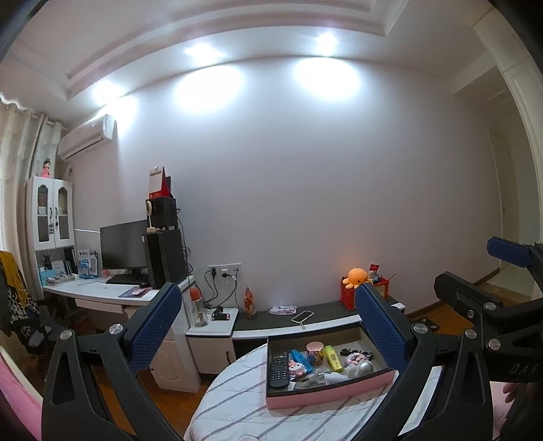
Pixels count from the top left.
depth of the point at (276, 301)	1.50 m
distance from camera to the point at (114, 346)	0.05 m
range to the point at (390, 242)	1.48 m
viewer distance to the point at (251, 49)	1.34 m
